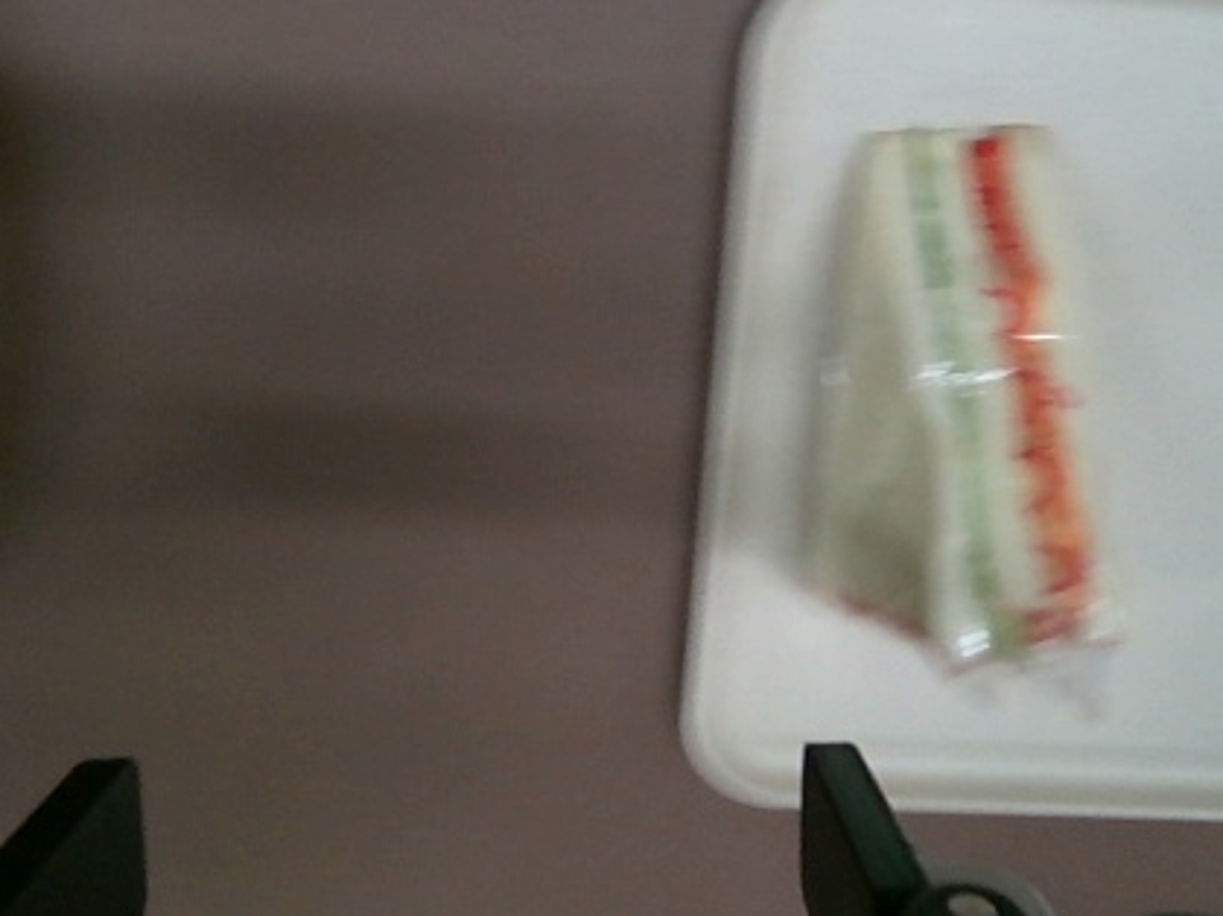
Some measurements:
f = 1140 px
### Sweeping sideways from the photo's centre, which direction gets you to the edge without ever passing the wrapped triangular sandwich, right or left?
left

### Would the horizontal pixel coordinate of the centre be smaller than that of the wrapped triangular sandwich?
yes

